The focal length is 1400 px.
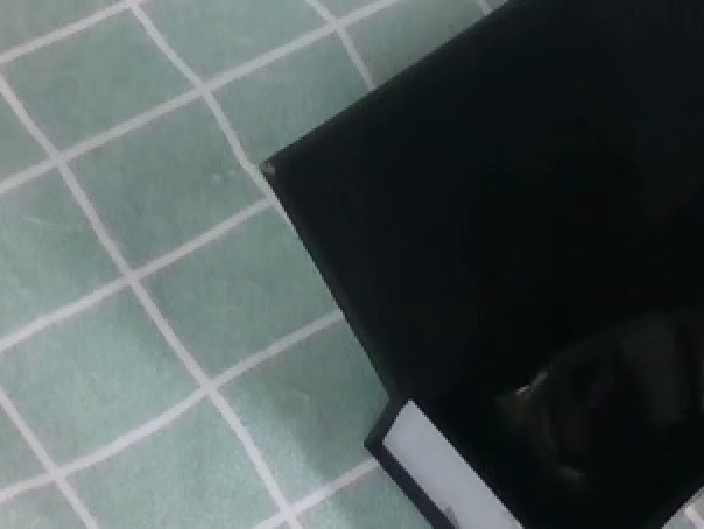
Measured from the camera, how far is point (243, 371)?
37.7 cm

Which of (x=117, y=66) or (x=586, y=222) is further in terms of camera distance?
(x=117, y=66)

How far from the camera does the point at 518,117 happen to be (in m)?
0.307

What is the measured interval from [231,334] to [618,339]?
0.359 feet

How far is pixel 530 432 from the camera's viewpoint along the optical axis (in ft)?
1.057

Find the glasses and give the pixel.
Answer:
[635, 385]

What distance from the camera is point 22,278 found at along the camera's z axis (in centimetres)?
37.8

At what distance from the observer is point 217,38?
16.58 inches

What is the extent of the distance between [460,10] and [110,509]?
19.0 centimetres

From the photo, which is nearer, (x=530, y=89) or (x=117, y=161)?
(x=530, y=89)

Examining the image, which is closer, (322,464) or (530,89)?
(530,89)

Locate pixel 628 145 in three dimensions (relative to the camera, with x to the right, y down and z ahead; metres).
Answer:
(0.060, -0.026, 0.312)

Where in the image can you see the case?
(476, 511)

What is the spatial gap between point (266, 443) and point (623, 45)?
139 mm

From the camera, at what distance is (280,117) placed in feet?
1.354

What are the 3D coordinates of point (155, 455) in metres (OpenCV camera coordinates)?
(-0.051, 0.050, 0.363)

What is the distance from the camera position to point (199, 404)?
37.1 cm

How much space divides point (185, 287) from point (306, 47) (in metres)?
0.088

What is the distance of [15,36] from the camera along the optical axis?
1.347ft
